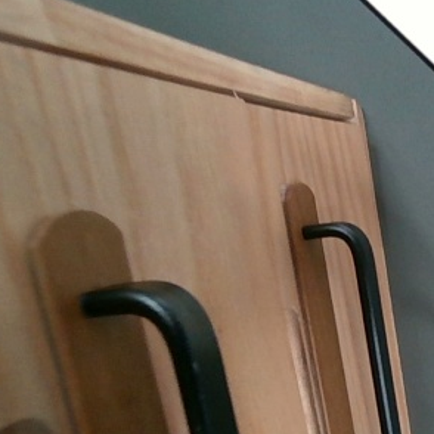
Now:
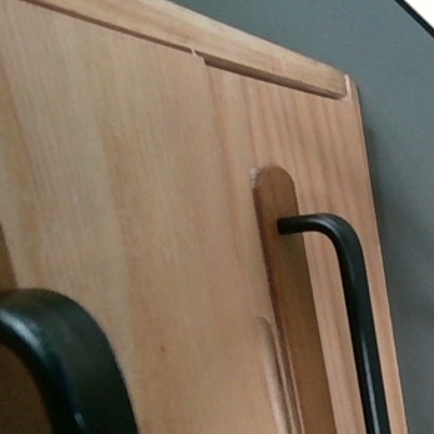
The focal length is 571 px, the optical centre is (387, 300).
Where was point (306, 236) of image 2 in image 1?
[324, 241]
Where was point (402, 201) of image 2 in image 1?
[402, 209]
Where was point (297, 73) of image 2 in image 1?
[313, 102]
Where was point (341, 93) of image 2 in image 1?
[350, 116]
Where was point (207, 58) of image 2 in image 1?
[247, 97]
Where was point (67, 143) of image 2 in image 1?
[157, 174]
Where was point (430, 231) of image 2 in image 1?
[427, 234]
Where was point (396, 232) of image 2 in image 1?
[397, 236]
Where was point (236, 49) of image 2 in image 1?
[267, 87]
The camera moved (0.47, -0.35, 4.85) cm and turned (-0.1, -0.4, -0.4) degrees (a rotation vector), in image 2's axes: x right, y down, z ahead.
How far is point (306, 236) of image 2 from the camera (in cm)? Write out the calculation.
Same point in image 1: (324, 241)
Lens distortion: small
Without the rotation = (324, 241) rotated by (0.1, 0.4, 0.4) degrees = (328, 240)
Parallax in x = 328 - 306 = 22 px
Pixels from centre = 328 - 387 = -59 px
Depth = (focal length * move right - pixels from centre * move ahead) / parallax = (571 * 0.47 - (-59) * 4.85) / 22 = (268.37 - (-286.15)) / 22 = 554.52 / 22 = 25.2 cm
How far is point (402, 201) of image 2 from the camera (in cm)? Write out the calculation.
Same point in image 1: (402, 209)
Lens distortion: small
Without the rotation = (402, 209) rotated by (0.1, 0.4, 0.4) degrees = (407, 208)
Parallax in y = 208 - 201 = 7 px, too small to triangulate
Estimated depth: about 35.6 cm
